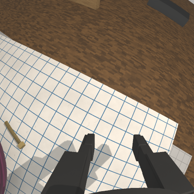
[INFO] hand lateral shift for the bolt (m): left: 0.162
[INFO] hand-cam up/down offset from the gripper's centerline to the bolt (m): down: 0.008
